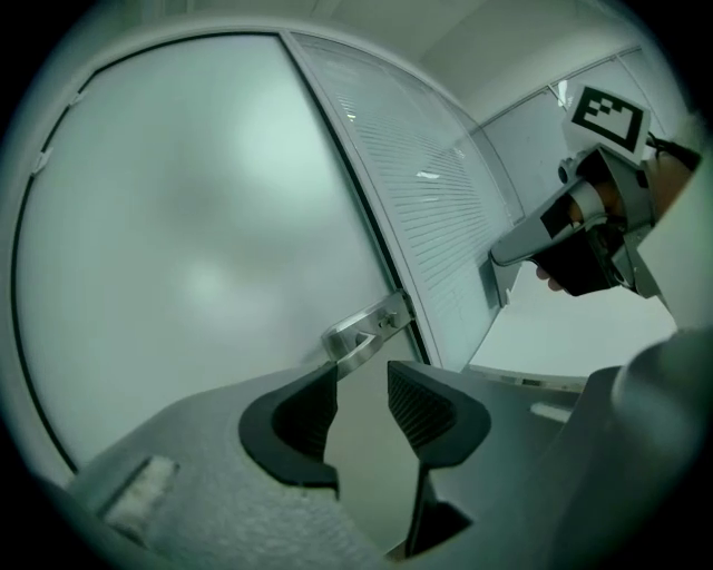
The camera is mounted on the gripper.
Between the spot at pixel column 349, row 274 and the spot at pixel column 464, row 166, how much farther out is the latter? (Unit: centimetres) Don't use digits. thirty-eight centimetres
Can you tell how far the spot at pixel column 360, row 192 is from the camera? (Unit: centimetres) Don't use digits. thirty-three centimetres
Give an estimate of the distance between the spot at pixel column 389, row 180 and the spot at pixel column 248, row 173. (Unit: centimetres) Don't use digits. thirty-one centimetres
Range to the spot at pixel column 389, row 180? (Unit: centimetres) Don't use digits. thirty-eight centimetres
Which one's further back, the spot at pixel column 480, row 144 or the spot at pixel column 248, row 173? the spot at pixel column 480, row 144
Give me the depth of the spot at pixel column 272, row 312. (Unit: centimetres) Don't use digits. twenty-three centimetres
